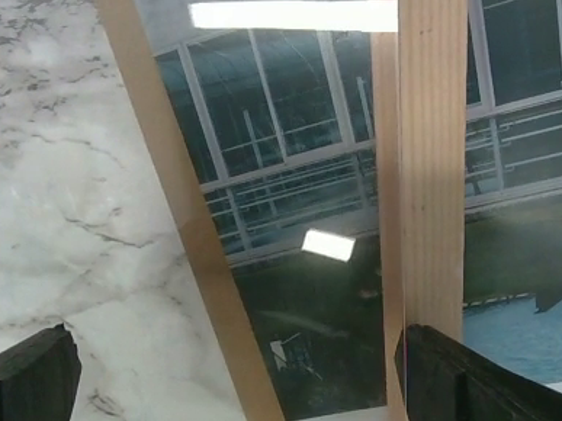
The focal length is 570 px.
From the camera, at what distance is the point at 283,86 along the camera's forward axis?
0.154 metres

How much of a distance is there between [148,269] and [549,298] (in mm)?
122

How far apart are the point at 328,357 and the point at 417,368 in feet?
0.163

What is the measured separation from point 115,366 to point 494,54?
154mm

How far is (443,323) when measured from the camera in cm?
14.5

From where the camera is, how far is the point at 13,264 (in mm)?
188

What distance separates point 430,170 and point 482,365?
4.6 centimetres

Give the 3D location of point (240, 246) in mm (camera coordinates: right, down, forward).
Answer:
(-12, 11, 171)

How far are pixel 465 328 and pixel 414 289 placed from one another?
4.0cm

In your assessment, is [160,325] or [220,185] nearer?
[220,185]

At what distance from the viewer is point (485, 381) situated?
10.1cm

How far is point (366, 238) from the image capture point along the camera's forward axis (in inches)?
6.52

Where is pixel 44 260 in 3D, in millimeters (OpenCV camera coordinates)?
(-79, 17, 185)

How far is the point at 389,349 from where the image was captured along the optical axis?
0.578 feet

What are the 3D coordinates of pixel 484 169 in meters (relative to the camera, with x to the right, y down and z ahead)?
(0.054, -0.011, 0.155)

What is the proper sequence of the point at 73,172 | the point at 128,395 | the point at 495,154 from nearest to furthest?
the point at 495,154 → the point at 73,172 → the point at 128,395

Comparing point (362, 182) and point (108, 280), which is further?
point (108, 280)

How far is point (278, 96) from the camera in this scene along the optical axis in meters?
0.155

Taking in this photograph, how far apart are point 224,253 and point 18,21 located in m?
0.087

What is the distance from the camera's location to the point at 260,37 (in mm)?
150

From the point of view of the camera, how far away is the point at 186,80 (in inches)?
6.13

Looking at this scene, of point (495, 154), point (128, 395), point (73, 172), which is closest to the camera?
point (495, 154)

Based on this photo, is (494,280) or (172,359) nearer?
(494,280)
